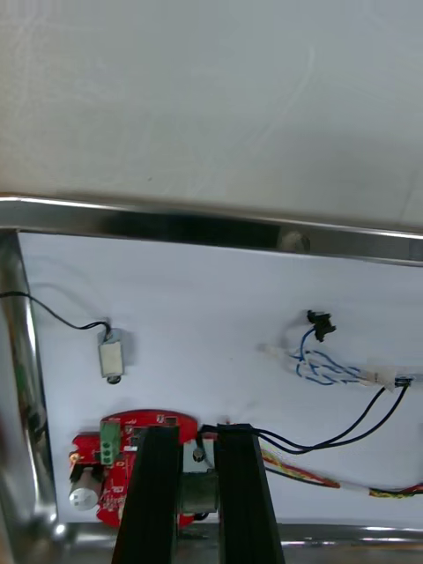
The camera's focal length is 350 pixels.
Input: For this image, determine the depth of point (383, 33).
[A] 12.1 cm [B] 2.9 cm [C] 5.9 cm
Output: [A]
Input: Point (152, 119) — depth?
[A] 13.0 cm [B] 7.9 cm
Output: [A]
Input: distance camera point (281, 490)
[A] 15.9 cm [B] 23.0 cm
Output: [B]
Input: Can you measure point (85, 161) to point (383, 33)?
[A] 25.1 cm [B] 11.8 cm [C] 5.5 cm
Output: [B]
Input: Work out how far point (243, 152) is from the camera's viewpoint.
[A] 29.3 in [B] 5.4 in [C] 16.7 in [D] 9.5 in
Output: [B]
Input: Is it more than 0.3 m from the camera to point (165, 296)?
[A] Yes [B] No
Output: [B]
